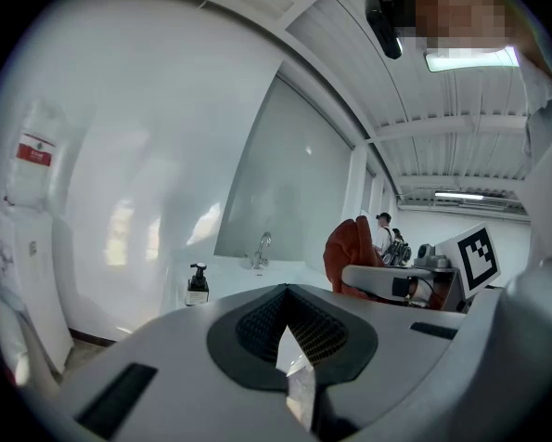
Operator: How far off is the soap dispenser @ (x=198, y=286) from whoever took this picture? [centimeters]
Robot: 42.1
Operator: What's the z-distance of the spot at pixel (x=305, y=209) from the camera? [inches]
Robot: 59.3
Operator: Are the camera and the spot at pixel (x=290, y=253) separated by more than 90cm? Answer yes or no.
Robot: yes
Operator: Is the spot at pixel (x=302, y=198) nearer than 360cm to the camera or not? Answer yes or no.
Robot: yes
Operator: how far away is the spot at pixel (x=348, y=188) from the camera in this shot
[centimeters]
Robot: 206.6
